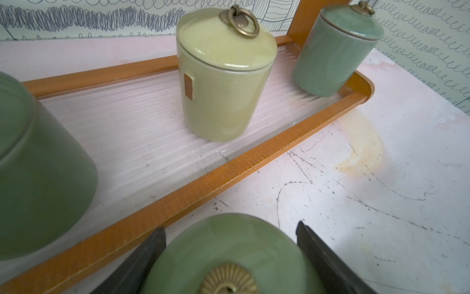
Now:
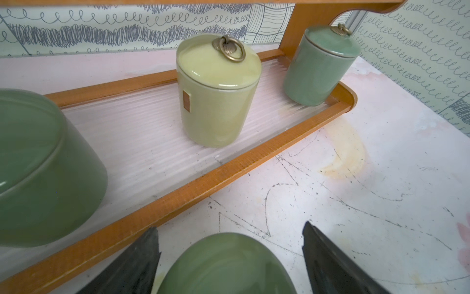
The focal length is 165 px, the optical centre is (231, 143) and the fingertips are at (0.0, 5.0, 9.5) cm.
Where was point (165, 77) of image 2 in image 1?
[164, 63]
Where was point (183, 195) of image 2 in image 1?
[186, 195]
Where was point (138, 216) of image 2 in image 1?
[134, 221]
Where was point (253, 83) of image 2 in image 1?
[267, 65]
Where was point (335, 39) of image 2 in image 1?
[356, 18]
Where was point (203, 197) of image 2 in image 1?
[208, 198]
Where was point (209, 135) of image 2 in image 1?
[214, 128]
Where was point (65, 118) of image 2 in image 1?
[37, 103]
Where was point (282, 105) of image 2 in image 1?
[292, 95]
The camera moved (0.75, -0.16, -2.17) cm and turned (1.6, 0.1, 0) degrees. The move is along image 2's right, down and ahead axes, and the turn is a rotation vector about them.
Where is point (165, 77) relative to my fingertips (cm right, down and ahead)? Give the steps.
Match in image 1: (164, 63)
Lens distortion: small
Without the rotation = (164, 63) rotated by (-1.6, -0.1, 0) degrees = (165, 69)
Shift in y = 69 - 77 = -8 px, too small to triangulate
Estimated depth: about 24.7 cm
Right of the camera: about -9.9 cm
Down from the camera: about -9.2 cm
Offset = (right, down, depth) - fingertips = (-9.9, -9.2, 24.7) - (0.0, 5.0, 9.5) = (-9.9, -14.2, 15.2) cm
Between the fingers? no
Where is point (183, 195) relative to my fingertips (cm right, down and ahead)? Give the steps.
Match in image 1: (186, 195)
Lens distortion: small
Without the rotation = (186, 195) rotated by (-1.6, -0.1, 0) degrees = (185, 200)
Shift in y = 200 - 195 = 5 px, too small to triangulate
Estimated depth: about 15.5 cm
Right of the camera: about -4.5 cm
Down from the camera: about 4.6 cm
Offset = (right, down, depth) - fingertips = (-4.5, 4.6, 15.5) - (0.0, 5.0, 9.5) = (-4.5, -0.4, 6.0) cm
Between the fingers? no
